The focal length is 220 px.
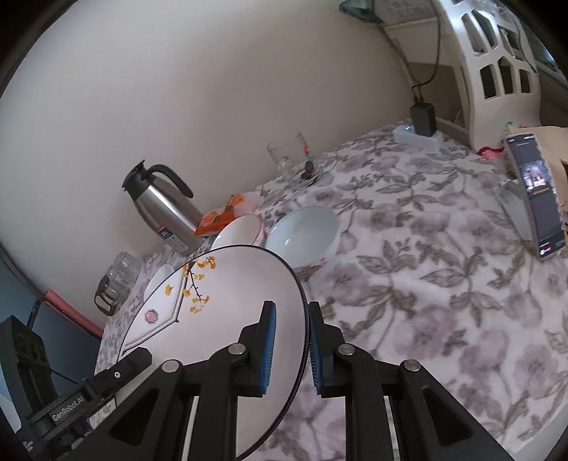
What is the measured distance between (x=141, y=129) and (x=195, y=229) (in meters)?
0.35

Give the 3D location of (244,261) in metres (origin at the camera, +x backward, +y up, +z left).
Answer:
(-0.172, -0.009, 0.035)

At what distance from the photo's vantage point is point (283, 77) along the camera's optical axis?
1.392 ft

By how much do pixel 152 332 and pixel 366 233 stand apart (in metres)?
0.30

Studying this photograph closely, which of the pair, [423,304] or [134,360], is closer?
[134,360]

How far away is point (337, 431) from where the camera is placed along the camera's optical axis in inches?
6.46

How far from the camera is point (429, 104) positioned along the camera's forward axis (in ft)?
0.96

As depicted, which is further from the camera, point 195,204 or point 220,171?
point 195,204

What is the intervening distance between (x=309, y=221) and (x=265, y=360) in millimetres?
280

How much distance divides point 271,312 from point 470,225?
29.4 centimetres

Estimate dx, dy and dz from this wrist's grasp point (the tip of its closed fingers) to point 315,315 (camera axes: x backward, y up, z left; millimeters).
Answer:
(28, 5, -12)

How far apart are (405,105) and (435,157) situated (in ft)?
0.94

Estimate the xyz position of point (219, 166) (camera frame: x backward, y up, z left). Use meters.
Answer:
(-0.576, 0.240, 0.198)

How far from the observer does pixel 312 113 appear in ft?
1.63

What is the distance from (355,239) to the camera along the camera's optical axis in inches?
12.44

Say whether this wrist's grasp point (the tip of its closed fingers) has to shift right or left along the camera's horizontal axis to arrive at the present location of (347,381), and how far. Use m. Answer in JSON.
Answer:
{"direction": "right", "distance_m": 0.019}

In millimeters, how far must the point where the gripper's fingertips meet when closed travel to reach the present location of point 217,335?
75

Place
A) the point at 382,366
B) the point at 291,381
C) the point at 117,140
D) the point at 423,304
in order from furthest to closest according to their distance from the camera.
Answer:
1. the point at 117,140
2. the point at 423,304
3. the point at 291,381
4. the point at 382,366

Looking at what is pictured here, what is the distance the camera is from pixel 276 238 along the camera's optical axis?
0.34 metres

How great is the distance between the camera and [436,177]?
0.995 ft

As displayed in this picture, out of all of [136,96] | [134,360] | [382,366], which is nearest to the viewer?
[382,366]

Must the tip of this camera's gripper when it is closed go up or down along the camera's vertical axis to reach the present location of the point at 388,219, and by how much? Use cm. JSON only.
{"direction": "up", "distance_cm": 8.3}

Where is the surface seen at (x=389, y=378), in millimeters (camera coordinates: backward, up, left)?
(-64, -47, -37)

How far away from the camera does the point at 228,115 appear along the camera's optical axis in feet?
1.58

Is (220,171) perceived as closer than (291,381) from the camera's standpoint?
No

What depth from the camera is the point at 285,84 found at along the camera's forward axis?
1.442 ft

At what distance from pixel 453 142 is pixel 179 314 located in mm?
565
